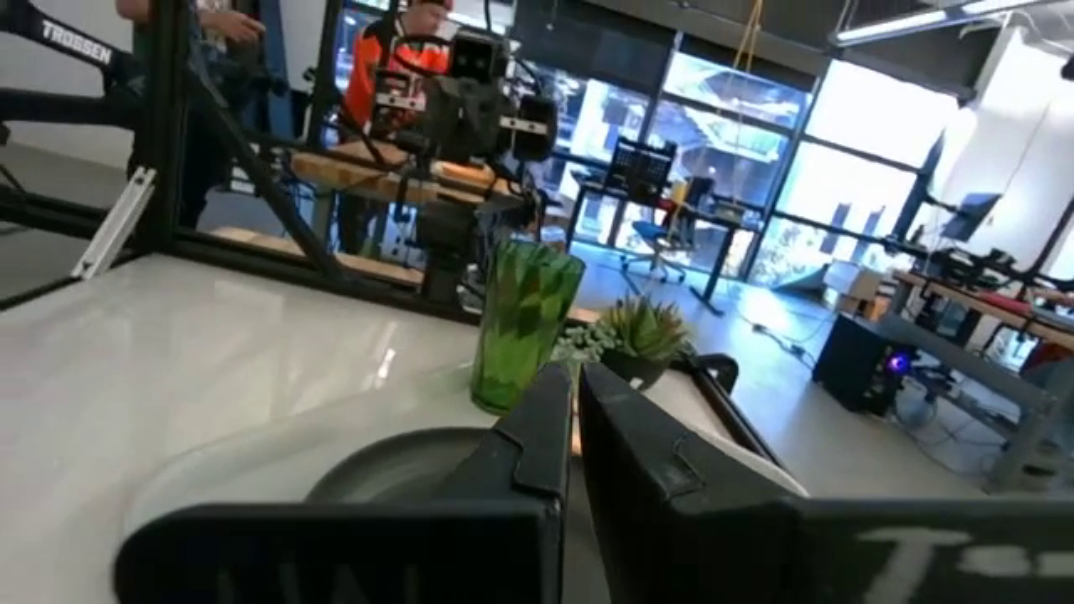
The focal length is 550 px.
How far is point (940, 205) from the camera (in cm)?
361.6
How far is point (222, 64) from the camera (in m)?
1.591
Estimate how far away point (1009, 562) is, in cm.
3.5
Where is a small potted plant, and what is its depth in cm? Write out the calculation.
Pixel: (643, 324)
Edges: (606, 310), (672, 359)
Size in the image = √((672 - 606)² + (359 - 310)²) = 82 px
True size ≈ 9.5 cm
Distance from the camera = focal length × true size / size in the image = 550 × 9.5 / 82 = 63.7 cm
